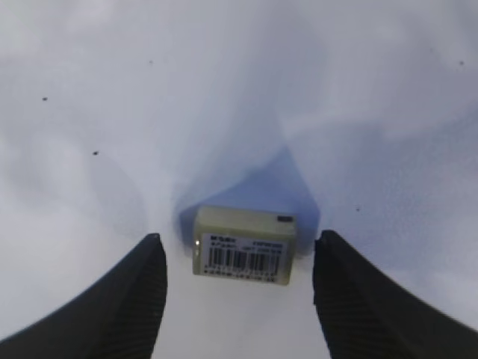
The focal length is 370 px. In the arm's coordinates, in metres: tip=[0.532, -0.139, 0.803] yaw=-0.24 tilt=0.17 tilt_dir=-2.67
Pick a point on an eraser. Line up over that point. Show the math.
Eraser: at (243, 245)
Where the gripper would land: (237, 242)
Offset right in the image: about 0.003 m
Offset up in the image: about 0.002 m
Image right, in the arm's axes = (cos(yaw), sin(yaw)) = (cos(-0.24), sin(-0.24)) = (0.971, -0.238)
Image up, in the arm's axes = (-sin(yaw), cos(yaw)) = (0.238, 0.971)
Move = offset right * image right + offset up * image up = 0.003 * (0.971, -0.238) + 0.002 * (0.238, 0.971) = (0.003, 0.001) m
Goal = tip + move = (0.532, -0.139) + (0.003, 0.001) = (0.535, -0.138) m
Distance to move = sqrt(0.003^2 + 0.001^2) = 0.003 m
Lined up before moving (within 0.02 m)? 0.003 < 0.02, so yes
